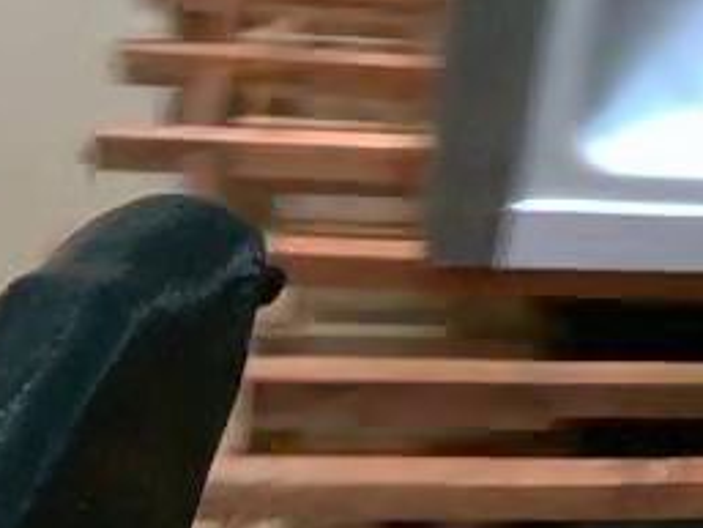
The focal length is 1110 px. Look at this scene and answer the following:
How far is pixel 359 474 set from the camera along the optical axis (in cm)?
24.7

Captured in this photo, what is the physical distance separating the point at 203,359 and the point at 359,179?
0.232 meters

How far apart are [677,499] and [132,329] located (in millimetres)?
200

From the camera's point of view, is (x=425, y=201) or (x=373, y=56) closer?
(x=425, y=201)

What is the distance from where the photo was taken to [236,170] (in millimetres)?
321

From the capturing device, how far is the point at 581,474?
24.9cm

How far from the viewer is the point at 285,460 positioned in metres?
0.249

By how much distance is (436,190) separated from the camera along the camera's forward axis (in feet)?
0.840

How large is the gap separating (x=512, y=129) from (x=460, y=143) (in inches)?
0.48

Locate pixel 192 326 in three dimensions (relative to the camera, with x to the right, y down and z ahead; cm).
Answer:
(-1.2, 0.5, 8.7)

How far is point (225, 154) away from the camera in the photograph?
31.8 cm

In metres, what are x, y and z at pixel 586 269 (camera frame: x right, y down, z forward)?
(0.060, 0.002, 0.275)

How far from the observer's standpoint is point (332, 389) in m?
0.254

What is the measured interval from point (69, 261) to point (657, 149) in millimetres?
211

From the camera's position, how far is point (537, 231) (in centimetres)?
26.5

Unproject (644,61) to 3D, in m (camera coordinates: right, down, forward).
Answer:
(0.081, -0.056, 0.293)

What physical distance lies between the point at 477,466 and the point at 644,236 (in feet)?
0.230

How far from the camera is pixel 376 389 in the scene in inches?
10.07
